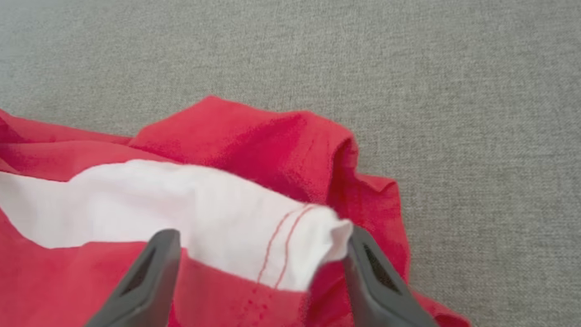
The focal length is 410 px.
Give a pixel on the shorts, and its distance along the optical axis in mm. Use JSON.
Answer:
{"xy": [242, 231], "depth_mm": 111}

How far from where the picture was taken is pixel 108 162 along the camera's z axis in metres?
0.171

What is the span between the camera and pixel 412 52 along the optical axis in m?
0.196

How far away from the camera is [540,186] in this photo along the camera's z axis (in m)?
0.148

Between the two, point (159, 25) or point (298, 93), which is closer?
point (298, 93)

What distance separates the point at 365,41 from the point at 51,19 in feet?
0.889

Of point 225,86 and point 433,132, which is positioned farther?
point 225,86

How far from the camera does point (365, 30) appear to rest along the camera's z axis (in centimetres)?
21.3

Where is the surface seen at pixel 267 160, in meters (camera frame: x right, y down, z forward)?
(-0.008, -0.001, 0.138)

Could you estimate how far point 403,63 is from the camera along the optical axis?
0.194 m

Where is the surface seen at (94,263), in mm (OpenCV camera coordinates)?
(-77, 38, 151)

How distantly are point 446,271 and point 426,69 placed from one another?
0.299ft

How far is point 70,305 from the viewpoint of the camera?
14.4 centimetres

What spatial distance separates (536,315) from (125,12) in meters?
0.304

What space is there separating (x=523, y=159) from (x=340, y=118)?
7.5 cm

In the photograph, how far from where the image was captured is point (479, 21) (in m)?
0.194

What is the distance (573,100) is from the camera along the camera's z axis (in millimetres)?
161

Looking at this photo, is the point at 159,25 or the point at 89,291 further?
the point at 159,25
